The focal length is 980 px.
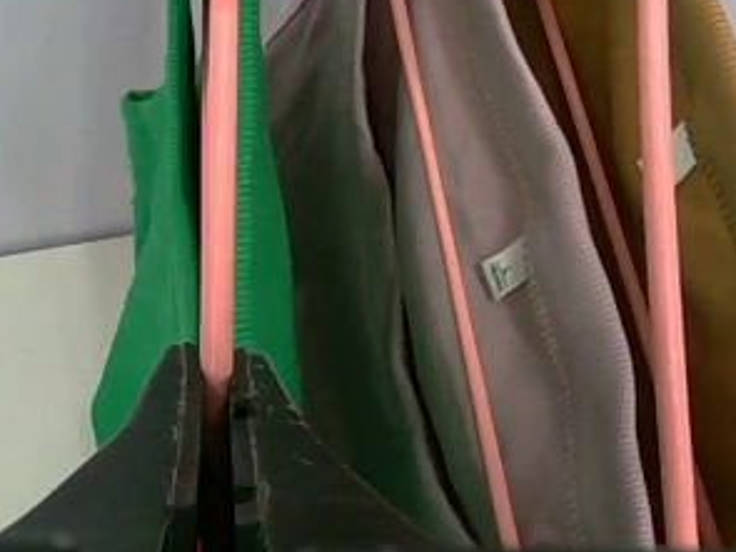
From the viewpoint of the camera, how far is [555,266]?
23.5cm

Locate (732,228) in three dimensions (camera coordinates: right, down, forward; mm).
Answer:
(75, -10, 214)

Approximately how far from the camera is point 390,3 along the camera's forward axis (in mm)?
278

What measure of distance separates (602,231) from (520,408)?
49 millimetres

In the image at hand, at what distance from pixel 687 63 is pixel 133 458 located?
0.163m

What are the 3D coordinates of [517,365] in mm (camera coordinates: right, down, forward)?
(35, 21, 239)

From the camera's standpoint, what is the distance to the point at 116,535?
7.9cm

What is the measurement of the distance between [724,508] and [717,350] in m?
0.034

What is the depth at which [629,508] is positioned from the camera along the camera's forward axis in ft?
0.630

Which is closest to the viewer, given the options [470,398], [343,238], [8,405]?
[470,398]

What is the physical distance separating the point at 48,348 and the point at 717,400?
41.0 centimetres

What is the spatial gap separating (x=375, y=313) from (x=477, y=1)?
96 mm

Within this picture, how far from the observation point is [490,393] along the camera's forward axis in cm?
24.0

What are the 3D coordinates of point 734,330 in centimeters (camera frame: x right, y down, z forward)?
(7.6, 1.1, 21.4)

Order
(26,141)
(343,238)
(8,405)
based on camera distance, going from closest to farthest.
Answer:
(343,238), (26,141), (8,405)

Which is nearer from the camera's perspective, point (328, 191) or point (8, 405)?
point (328, 191)

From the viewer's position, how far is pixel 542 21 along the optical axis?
0.266 meters

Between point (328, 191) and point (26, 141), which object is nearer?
point (328, 191)

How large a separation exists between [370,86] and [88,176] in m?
0.270

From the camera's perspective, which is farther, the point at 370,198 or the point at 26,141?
the point at 26,141

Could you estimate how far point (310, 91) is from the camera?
32.8cm

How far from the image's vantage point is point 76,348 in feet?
1.778

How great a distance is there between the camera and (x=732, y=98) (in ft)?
0.688
